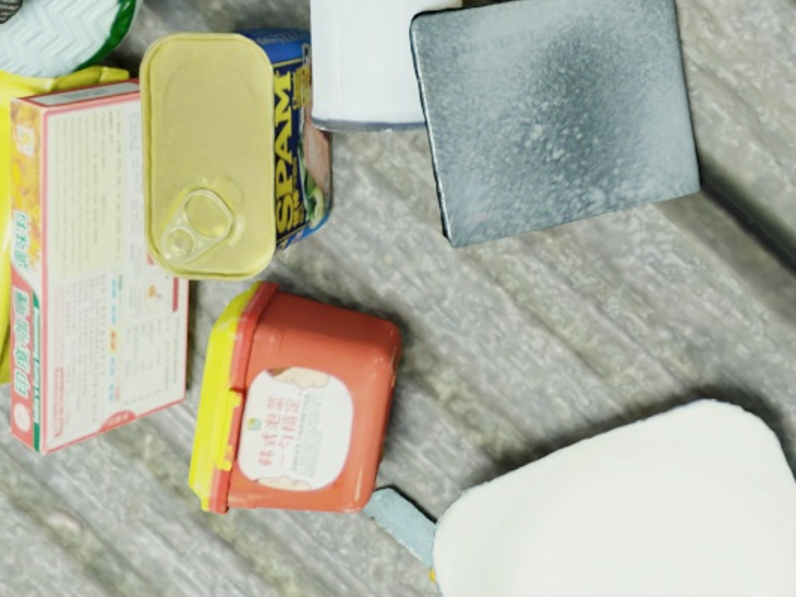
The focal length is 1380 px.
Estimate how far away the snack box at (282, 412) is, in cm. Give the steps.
Opposite edges: (274, 283), (274, 508)
Physical span ≈ 10.0 cm
Apparent span = 508 − 283 = 225 px
Depth = focal length × physical span ÷ apparent span = 1380 × 10.0 ÷ 225 = 61.3 cm
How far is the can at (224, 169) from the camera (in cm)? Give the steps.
Opposite edges: (235, 32), (235, 280)
Physical span ≈ 10.7 cm
Apparent span = 280 − 32 = 248 px
Depth = focal length × physical span ÷ apparent span = 1380 × 10.7 ÷ 248 = 59.5 cm
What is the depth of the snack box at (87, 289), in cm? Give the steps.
Opposite edges: (101, 85), (99, 435)
Physical span ≈ 15.4 cm
Apparent span = √((101 − 99)² + (435 − 85)²) = 350 px
Depth = focal length × physical span ÷ apparent span = 1380 × 15.4 ÷ 350 = 60.7 cm
